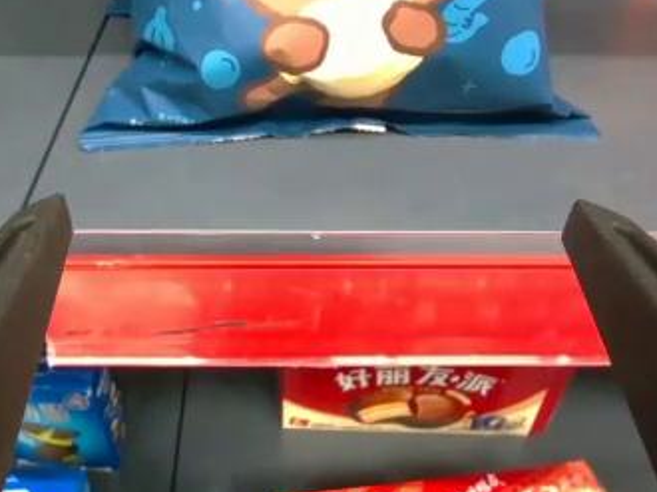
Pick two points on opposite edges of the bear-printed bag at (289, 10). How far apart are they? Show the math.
True span ~ 16.0 cm
Edges: (133, 14), (543, 4)
Apparent span = sqrt((543 - 133)**2 + (14 - 4)**2) = 410 px
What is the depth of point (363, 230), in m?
0.23
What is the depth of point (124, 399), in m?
0.63
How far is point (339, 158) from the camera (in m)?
0.26
